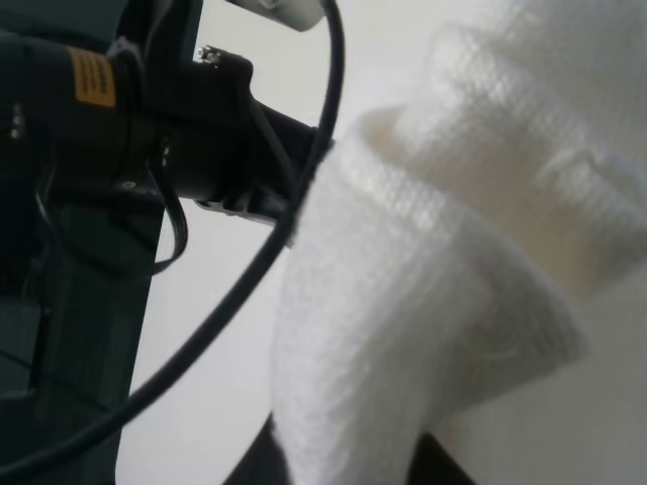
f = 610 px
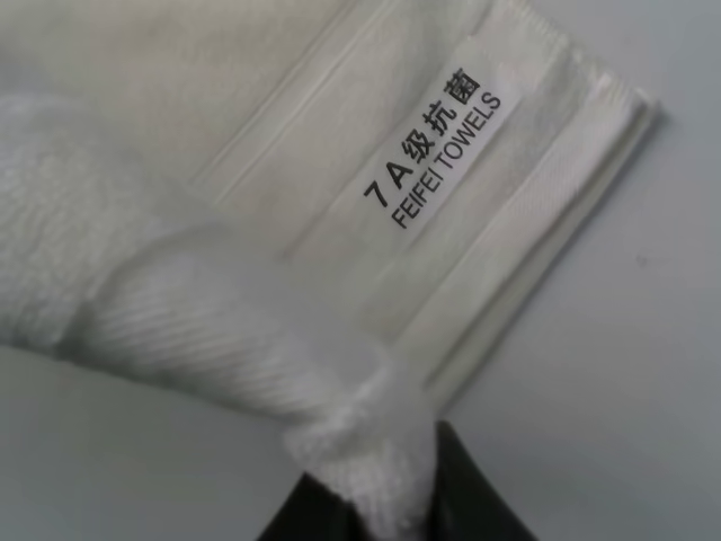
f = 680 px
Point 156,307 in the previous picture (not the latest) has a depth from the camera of 60.7 centimeters.
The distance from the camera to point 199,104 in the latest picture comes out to 23.3 centimeters.
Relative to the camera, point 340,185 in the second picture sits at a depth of 23.5 centimeters.
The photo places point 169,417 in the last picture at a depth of 22.8 centimeters.
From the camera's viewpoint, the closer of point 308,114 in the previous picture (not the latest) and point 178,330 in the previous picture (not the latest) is point 308,114 in the previous picture (not the latest).
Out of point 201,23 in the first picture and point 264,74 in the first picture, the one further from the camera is point 201,23 in the first picture.
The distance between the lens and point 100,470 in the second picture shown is 22.5 centimeters.
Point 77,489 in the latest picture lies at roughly 22.4 centimeters from the camera.
